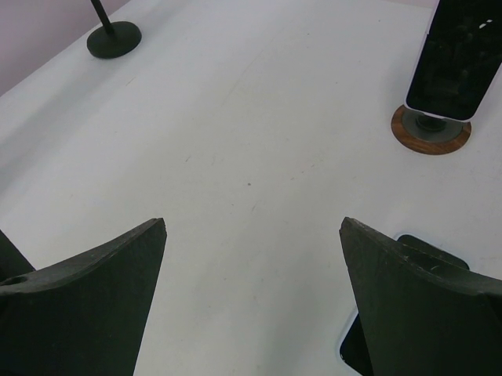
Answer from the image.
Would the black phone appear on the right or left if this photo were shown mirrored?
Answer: left
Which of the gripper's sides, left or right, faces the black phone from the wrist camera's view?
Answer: right
